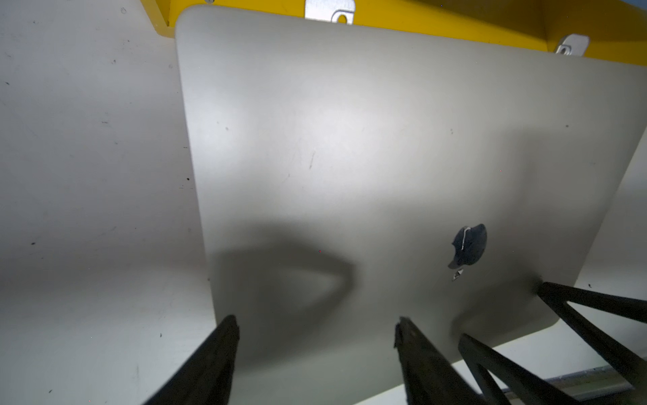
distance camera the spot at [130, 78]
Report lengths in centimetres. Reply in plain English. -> From where the picture was taken, the spot at [130, 78] is about 20.1 cm away.
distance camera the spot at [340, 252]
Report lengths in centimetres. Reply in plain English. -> From where the picture was taken, the spot at [340, 252] is about 11.4 cm away.
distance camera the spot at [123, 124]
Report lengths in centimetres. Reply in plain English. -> From where the picture was taken, the spot at [123, 124] is about 19.5 cm away.
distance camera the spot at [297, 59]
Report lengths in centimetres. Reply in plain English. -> From where the picture was taken, the spot at [297, 59] is about 8.8 cm away.
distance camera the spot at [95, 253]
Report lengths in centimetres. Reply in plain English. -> From where the picture was taken, the spot at [95, 253] is about 17.9 cm away.
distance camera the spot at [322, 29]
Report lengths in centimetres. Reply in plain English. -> From where the picture was taken, the spot at [322, 29] is about 8.7 cm away.
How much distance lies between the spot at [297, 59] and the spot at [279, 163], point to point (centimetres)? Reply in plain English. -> The Euclidean distance from the spot at [297, 59] to the spot at [279, 163] measures 3.8 cm.
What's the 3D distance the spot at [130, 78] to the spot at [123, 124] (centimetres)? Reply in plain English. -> The estimated distance from the spot at [123, 124] to the spot at [130, 78] is 4.0 cm.
